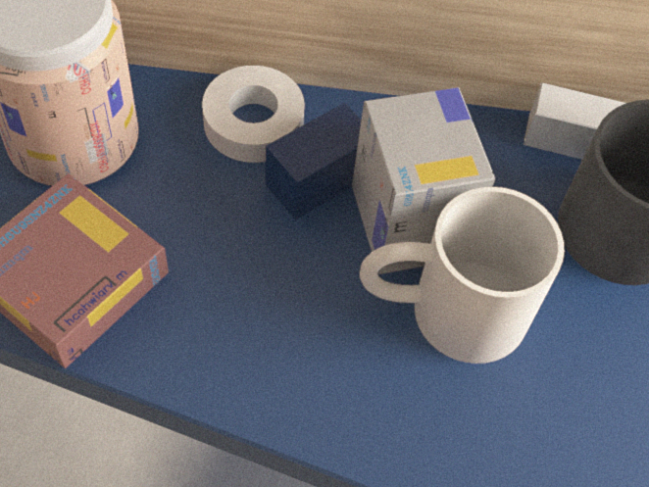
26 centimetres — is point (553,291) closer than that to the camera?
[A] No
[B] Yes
[A] No
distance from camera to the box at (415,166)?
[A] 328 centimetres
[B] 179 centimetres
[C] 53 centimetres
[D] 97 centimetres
[C] 53 centimetres
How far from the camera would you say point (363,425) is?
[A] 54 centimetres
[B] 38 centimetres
[A] 54 centimetres
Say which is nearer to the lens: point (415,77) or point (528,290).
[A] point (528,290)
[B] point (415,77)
[A] point (528,290)
